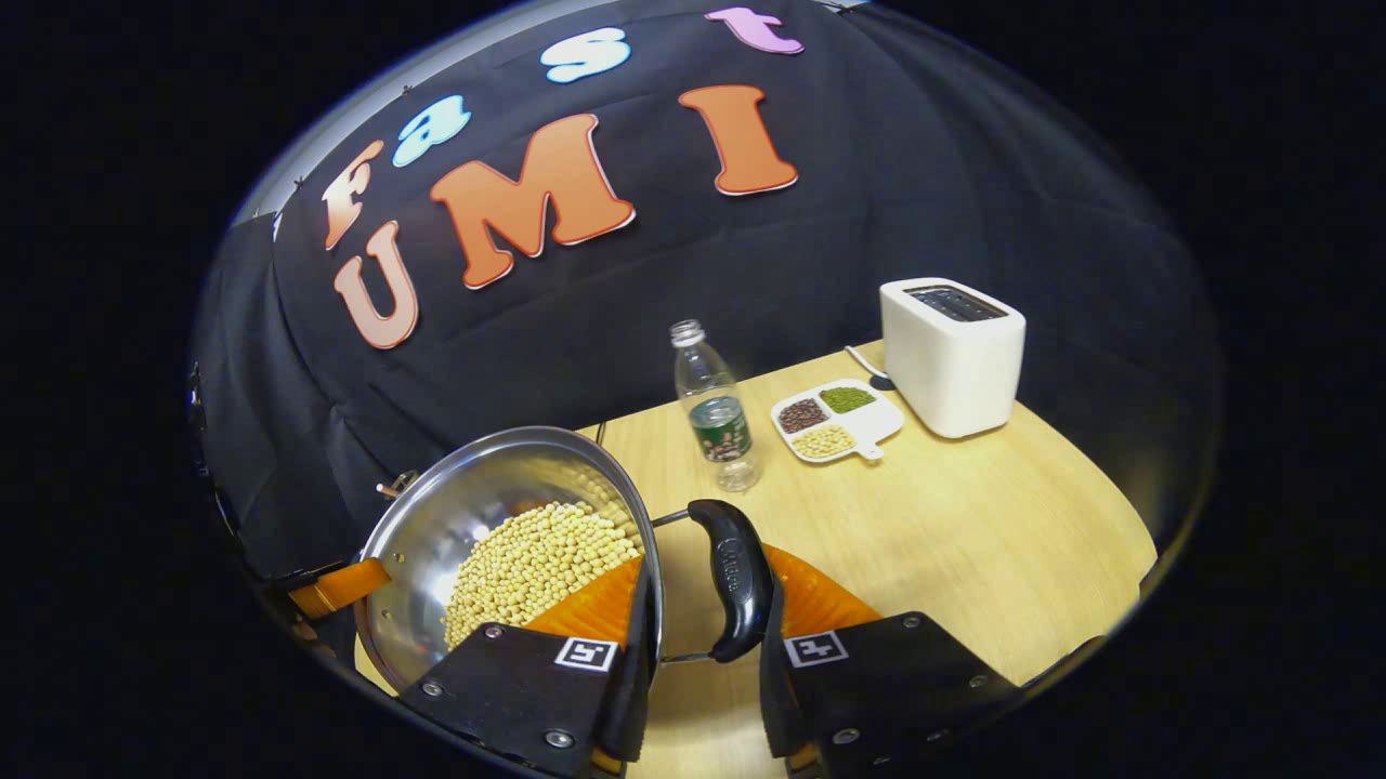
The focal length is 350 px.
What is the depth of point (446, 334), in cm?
61.2
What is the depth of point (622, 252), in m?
0.59
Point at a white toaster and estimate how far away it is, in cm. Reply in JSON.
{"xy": [950, 328], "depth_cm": 28.7}
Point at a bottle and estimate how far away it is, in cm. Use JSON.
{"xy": [705, 382], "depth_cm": 34.2}
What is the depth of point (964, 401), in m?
0.31
